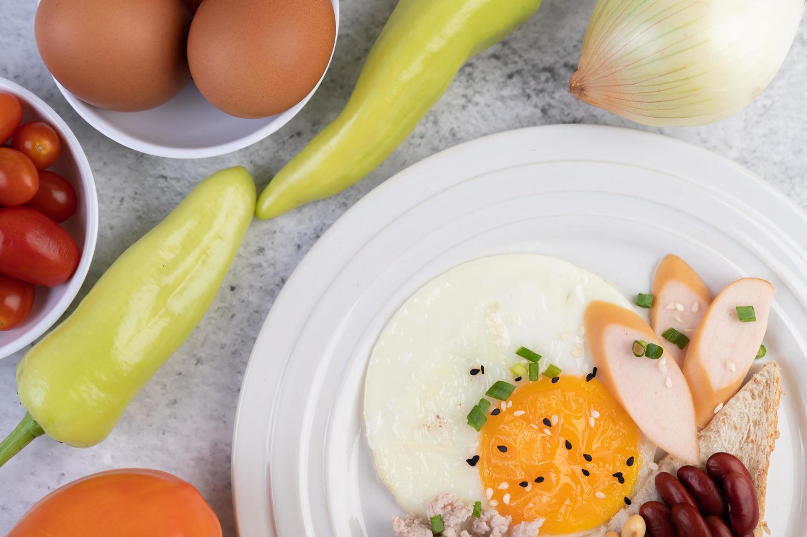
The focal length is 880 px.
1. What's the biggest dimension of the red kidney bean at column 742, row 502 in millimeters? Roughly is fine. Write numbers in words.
seventeen millimetres
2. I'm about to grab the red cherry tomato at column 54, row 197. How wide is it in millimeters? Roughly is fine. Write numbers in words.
fifteen millimetres
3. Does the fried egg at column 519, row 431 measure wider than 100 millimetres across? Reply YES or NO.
NO
